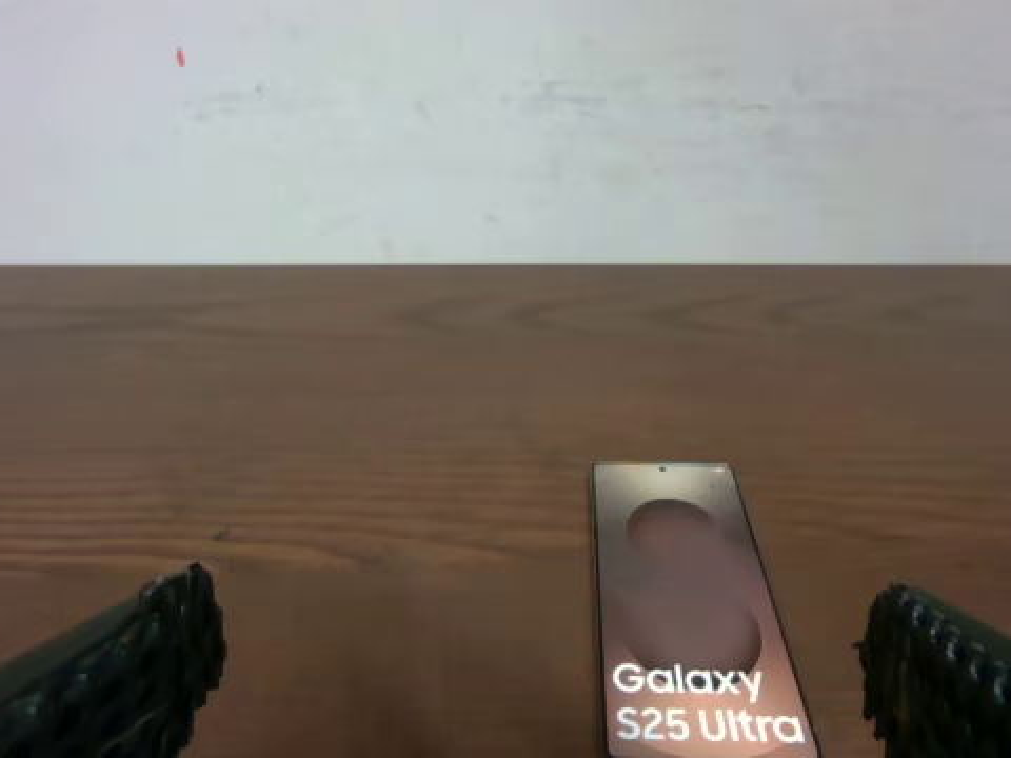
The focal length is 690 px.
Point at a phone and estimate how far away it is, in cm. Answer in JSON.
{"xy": [700, 691], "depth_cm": 25.7}
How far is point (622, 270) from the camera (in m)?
0.61
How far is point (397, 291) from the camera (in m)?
0.56
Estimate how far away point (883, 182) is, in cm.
60.5
